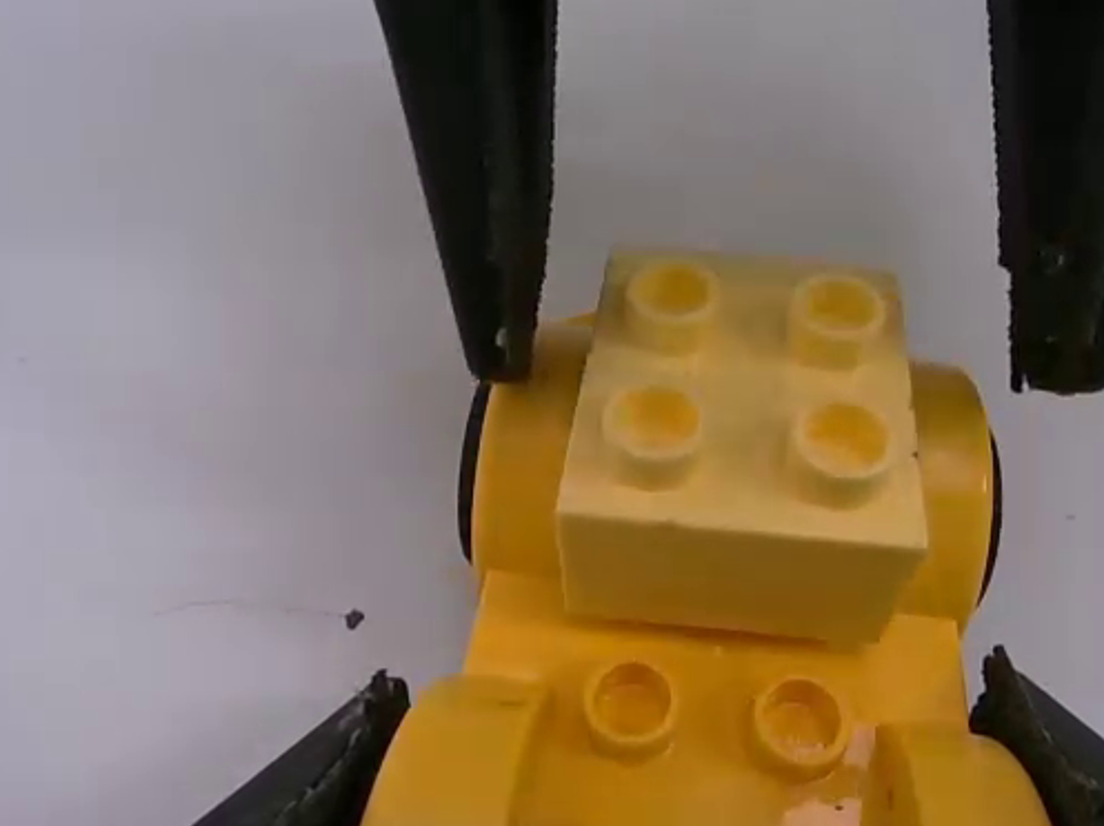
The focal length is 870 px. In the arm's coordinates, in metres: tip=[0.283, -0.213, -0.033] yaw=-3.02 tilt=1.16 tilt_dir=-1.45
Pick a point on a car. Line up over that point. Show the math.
Car: at (771, 727)
Where the gripper would land: (672, 729)
Error right in the image ≈ 0.010 m
Error up in the image ≈ -0.003 m
Image right, in the arm's axes = (cos(yaw), sin(yaw)) = (cos(-3.02), sin(-3.02)) = (-0.993, -0.121)
Image up, in the arm's axes = (-sin(yaw), cos(yaw)) = (0.121, -0.993)
Move = error right × image right + error up × image up = 0.010 × (-0.993, -0.121) + (-0.003) × (0.121, -0.993) = (-0.010, 0.002) m
Target = tip + move = (0.283, -0.213) + (-0.010, 0.002) = (0.273, -0.211) m
Distance to move = √((-0.010)² + 0.002²) = 0.010 m
Lined up before the move (within 0.02 m)? 0.010 < 0.02, so yes
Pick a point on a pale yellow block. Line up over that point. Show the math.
Pale yellow block: at (743, 476)
Where the gripper would land: (672, 729)
Error right in the image ≈ 0.006 m
Error up in the image ≈ 0.011 m
Image right, in the arm's axes = (cos(yaw), sin(yaw)) = (cos(-3.02), sin(-3.02)) = (-0.993, -0.121)
Image up, in the arm's axes = (-sin(yaw), cos(yaw)) = (0.121, -0.993)
Move = error right × image right + error up × image up = 0.006 × (-0.993, -0.121) + 0.011 × (0.121, -0.993) = (-0.005, -0.012) m
Target = tip + move = (0.283, -0.213) + (-0.005, -0.012) = (0.278, -0.225) m
Distance to move = √((-0.005)² + (-0.012)²) = 0.013 m
Lined up before the move (within 0.02 m)? 0.013 < 0.02, so yes
